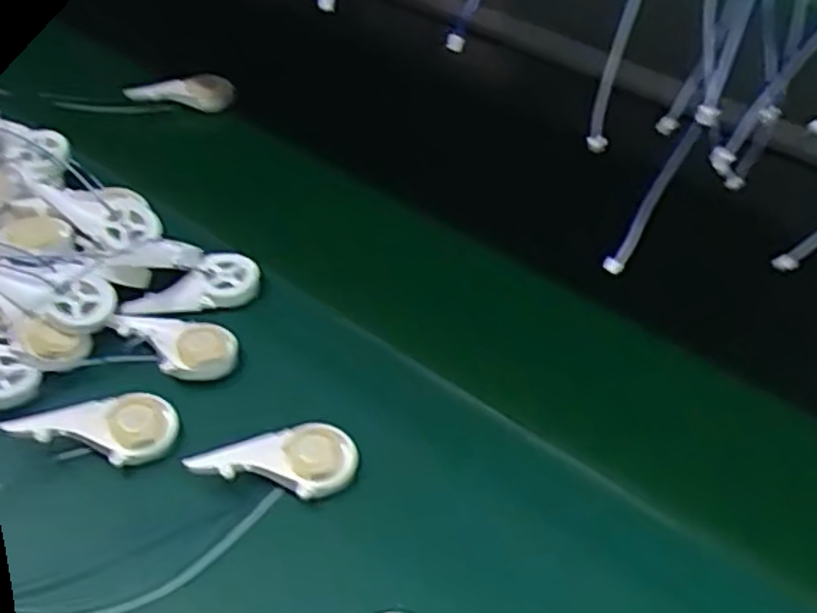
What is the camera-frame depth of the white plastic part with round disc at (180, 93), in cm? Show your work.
Opposite edges: (126, 88), (229, 106)
Physical size across the line of sight ≈ 10.2 cm
Size in pixels = √((229 - 126)² + (106 - 88)²) = 105 px
Focal length ≈ 820 px
Depth = focal length × physical size / size in pixels = 820 × 10.2 / 105 = 79.7 cm
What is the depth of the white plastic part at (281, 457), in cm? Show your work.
Opposite edges: (190, 471), (344, 432)
Physical size across the line of sight ≈ 9.4 cm
Size in pixels = √((344 - 190)² + (471 - 432)²) = 159 px
Depth = focal length × physical size / size in pixels = 820 × 9.4 / 159 = 48.5 cm
